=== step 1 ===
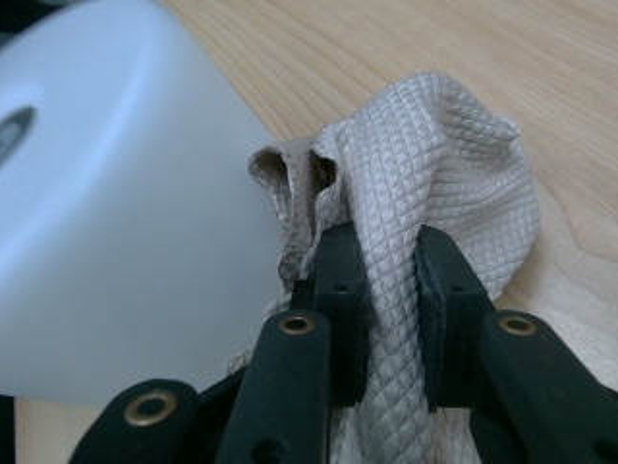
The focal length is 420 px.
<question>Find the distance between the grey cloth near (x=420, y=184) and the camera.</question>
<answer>Roughly 8.9 cm</answer>
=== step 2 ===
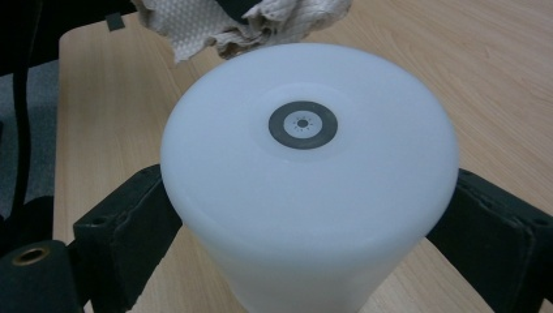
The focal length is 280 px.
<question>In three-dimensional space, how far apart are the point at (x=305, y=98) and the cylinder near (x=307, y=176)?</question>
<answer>Roughly 2.4 cm</answer>
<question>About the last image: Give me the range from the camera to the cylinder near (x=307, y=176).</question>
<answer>Roughly 6.0 cm</answer>
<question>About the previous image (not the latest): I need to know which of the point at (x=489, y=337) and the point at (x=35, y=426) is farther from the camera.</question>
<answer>The point at (x=35, y=426)</answer>
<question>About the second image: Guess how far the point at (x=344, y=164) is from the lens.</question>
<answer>Roughly 6.2 cm</answer>
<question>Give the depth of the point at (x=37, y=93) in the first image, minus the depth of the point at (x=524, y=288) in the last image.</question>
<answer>2.3 cm</answer>
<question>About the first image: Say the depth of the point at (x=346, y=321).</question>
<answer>Roughly 7.3 cm</answer>
